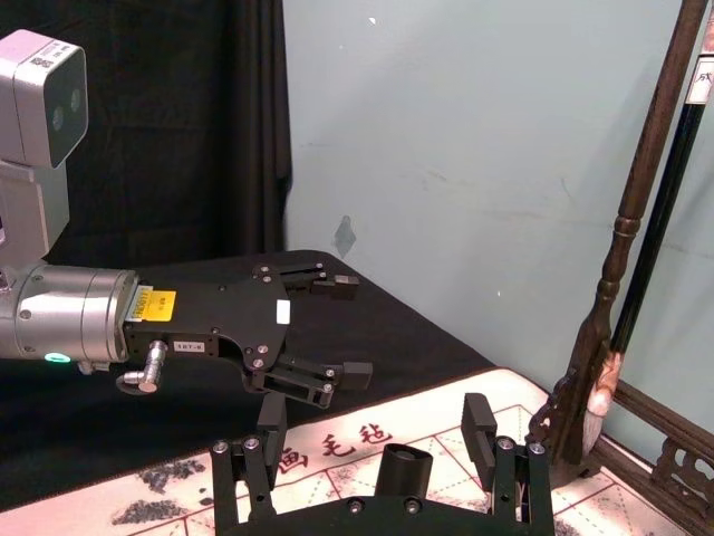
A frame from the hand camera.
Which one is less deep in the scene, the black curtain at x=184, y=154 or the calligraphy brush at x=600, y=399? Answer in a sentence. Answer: The calligraphy brush is closest.
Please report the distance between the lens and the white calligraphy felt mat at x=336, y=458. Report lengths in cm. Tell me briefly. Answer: 34.2 centimetres from the camera.
